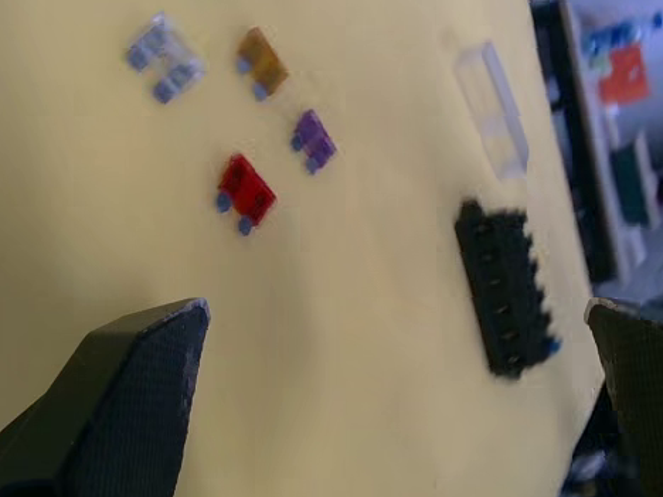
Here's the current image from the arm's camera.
Weighing the red fuse seen at 244,193 against pixel 75,153 for camera distance, the nearer is pixel 75,153.
From the viewpoint of this photo, pixel 305,424 is 6.6 inches away.
Comparing how far pixel 182,354 and pixel 61,183 are from the camera, the nearer is pixel 182,354.
Pixel 61,183 and pixel 75,153 are 0.3 inches apart.
Pixel 333,213 is more remote from the camera than pixel 7,81 by 3.7 inches.
